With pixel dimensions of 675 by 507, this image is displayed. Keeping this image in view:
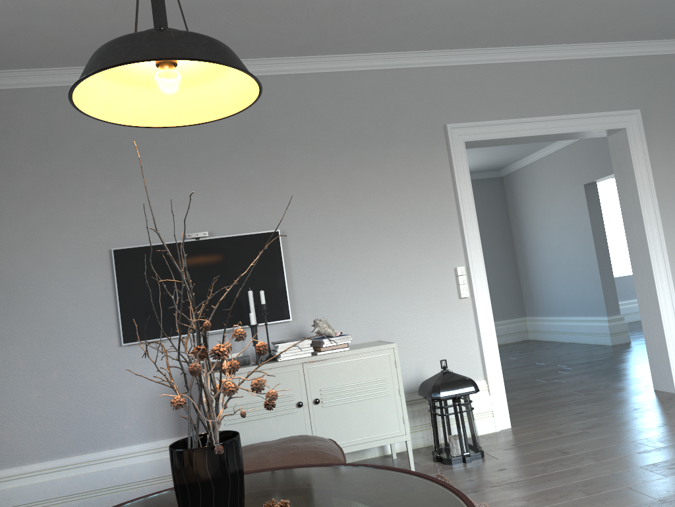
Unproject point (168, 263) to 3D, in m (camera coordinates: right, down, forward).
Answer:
(-1.07, 0.08, 3.72)

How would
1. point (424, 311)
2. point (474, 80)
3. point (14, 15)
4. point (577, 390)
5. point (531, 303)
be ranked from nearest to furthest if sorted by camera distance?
1. point (14, 15)
2. point (424, 311)
3. point (474, 80)
4. point (577, 390)
5. point (531, 303)

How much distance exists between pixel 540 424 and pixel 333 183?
221cm

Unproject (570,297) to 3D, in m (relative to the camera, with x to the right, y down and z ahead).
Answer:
(3.25, 0.66, 8.14)

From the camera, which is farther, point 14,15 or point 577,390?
point 577,390

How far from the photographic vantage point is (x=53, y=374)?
3.54 m

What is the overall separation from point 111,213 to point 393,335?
79.3 inches

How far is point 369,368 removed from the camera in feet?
11.2

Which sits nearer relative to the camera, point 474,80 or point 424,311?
point 424,311

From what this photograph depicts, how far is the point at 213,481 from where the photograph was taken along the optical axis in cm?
140

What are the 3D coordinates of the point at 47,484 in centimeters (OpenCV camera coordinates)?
(-170, 138, 343)

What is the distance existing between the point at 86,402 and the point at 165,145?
168cm

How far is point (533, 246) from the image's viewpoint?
8896mm

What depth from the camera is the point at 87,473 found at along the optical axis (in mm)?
3488

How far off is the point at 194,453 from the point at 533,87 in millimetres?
3974

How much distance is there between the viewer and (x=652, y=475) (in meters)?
2.84

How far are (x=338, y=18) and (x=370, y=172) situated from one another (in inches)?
41.6

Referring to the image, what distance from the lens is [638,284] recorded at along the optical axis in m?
4.66

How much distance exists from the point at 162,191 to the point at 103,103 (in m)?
2.18

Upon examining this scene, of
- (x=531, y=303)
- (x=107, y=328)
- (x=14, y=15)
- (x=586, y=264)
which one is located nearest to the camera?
(x=14, y=15)

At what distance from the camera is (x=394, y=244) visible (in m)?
4.09

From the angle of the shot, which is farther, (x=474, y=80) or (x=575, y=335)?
(x=575, y=335)

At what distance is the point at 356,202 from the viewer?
13.3 ft
